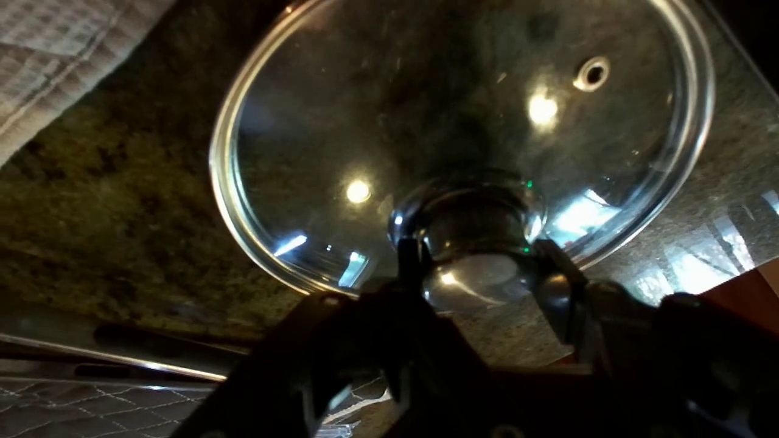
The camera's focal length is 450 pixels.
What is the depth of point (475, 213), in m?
0.157
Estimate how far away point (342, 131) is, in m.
0.173
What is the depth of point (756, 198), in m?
0.226
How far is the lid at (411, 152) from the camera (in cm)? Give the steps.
True size ≈ 18.8 cm
Opposite edges: (212, 152), (698, 152)
Apparent size = 698 − 212 = 486 px
Distance from the camera = focal length × true size / apparent size = 450 × 18.8 / 486 = 17.4 cm
